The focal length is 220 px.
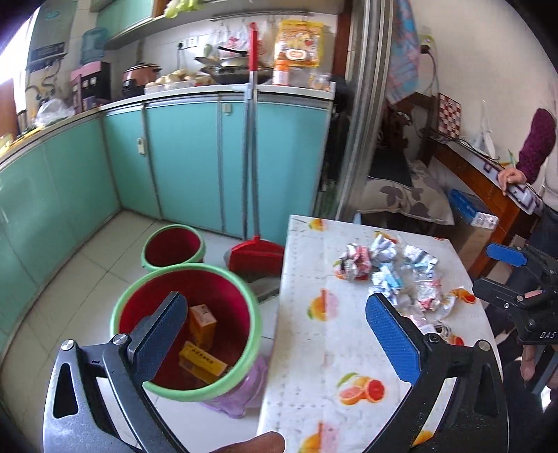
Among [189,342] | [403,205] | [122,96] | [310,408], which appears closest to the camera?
[310,408]

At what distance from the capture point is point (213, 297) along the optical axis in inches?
16.18

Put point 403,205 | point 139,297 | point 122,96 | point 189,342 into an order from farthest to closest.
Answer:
1. point 122,96
2. point 403,205
3. point 189,342
4. point 139,297

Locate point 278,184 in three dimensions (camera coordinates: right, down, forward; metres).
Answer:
(0.014, -0.180, 0.869)

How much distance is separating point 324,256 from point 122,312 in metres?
0.415

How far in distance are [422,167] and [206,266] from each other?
3.679 feet

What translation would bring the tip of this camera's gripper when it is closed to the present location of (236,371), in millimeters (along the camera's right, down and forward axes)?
(-50, 151, 98)

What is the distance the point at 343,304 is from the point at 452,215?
734 mm

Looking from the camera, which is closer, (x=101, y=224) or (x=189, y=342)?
(x=189, y=342)

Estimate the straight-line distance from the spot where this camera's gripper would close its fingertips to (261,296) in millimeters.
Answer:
786

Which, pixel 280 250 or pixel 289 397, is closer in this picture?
pixel 289 397

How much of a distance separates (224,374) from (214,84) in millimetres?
1098

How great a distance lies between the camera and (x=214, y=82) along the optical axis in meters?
0.819

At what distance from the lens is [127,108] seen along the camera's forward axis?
2.538ft

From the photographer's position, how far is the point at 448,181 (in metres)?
1.089

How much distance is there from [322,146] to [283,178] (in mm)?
209

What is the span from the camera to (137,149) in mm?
908

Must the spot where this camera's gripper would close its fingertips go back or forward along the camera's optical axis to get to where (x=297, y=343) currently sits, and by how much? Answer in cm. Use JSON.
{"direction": "forward", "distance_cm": 16.9}

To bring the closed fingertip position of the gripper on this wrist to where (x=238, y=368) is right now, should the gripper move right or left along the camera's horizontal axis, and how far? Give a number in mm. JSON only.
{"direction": "left", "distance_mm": 48}

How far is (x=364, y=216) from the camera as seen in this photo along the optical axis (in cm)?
88.2

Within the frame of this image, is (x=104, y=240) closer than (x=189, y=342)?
No

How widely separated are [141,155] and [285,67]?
832 mm

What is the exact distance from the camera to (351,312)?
34.8 cm

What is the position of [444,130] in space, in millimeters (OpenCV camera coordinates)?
(1003, -582, 865)

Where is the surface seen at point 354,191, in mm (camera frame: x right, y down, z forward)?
(222, -104, 564)

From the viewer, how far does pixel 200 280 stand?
0.385 m

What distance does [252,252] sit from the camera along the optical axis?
0.852m
